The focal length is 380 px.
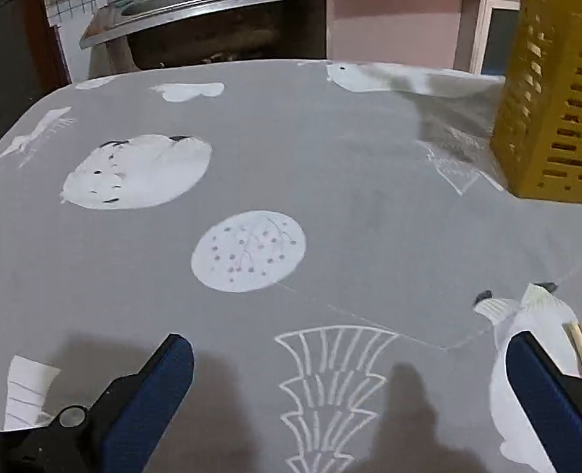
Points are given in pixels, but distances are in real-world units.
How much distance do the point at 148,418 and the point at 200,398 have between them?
0.225ft

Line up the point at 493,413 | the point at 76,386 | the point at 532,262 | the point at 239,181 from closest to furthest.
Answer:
the point at 493,413 → the point at 76,386 → the point at 532,262 → the point at 239,181

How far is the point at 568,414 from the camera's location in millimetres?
61

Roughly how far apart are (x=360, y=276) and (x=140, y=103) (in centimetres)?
28.5

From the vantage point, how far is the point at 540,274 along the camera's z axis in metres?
0.177

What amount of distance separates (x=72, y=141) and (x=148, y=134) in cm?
8.3

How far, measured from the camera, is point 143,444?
0.079 m

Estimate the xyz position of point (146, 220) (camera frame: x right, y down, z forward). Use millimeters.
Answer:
(-90, -9, 226)

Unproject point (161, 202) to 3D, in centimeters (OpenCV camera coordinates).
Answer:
(-8.4, -2.1, 23.7)

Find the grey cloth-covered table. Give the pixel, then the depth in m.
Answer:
(286, 184), 0.241 m

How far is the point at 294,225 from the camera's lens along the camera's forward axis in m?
0.216

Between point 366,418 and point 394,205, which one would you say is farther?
point 394,205

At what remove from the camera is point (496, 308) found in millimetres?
166

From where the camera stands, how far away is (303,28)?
975 millimetres

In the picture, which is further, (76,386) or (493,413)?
(76,386)

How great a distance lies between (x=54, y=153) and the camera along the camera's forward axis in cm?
29.3

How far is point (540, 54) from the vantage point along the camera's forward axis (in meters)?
0.175

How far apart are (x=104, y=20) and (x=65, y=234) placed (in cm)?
89.0
